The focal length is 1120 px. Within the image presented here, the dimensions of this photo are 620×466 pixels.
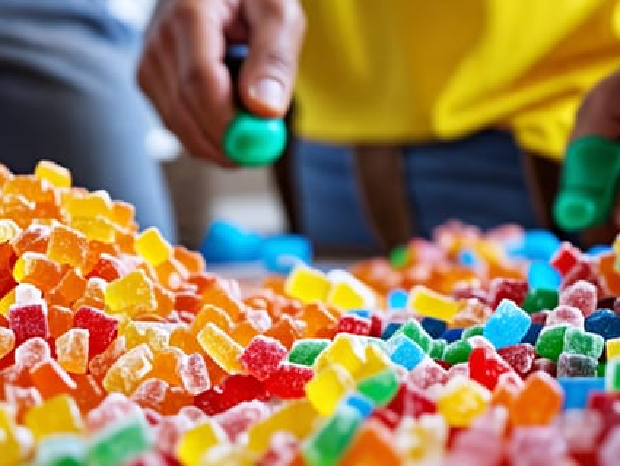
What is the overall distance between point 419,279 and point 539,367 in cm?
29

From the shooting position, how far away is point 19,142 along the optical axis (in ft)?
3.57

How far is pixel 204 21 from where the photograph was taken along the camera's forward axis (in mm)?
686

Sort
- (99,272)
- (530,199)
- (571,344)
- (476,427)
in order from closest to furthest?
(476,427) → (571,344) → (99,272) → (530,199)

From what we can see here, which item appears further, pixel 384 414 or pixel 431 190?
pixel 431 190

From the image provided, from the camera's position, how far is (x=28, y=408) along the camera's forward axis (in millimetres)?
333

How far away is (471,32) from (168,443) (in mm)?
658

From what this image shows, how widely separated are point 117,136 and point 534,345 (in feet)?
2.49

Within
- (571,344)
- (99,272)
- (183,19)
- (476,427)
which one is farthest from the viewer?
(183,19)

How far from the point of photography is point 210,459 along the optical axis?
0.92 ft

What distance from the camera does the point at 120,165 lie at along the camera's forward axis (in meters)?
1.10

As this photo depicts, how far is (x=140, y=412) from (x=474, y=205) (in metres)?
0.70

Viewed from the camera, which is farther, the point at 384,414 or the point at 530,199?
the point at 530,199

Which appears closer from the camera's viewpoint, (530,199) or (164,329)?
(164,329)

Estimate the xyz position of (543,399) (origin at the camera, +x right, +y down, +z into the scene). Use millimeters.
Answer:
(61, 44, 294)

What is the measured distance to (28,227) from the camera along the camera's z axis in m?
0.47

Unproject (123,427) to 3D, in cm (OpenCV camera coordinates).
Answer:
(-5, 5, 29)

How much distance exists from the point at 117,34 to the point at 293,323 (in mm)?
785

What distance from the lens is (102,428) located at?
314 millimetres

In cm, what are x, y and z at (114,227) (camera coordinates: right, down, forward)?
(-9, 0, 51)

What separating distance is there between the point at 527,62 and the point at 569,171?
28cm

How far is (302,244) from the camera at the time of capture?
1000 mm

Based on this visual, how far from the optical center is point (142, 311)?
45 centimetres
